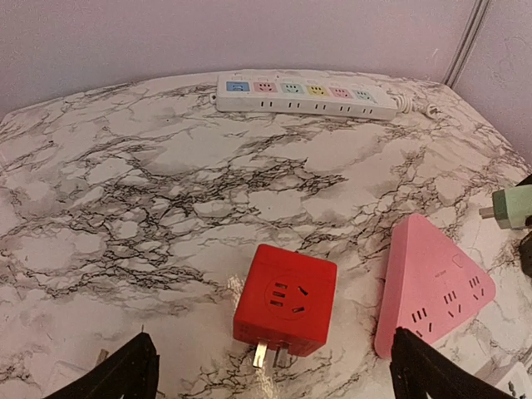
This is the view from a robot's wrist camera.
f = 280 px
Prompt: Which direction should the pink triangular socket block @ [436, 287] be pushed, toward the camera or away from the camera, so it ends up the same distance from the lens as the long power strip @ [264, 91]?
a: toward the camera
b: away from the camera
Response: b

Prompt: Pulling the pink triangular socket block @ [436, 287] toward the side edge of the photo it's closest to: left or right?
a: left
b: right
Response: b

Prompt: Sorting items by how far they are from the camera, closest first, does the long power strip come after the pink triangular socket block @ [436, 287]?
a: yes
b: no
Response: a

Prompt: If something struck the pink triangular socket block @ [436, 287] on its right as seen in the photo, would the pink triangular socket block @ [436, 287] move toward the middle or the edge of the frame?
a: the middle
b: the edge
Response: a

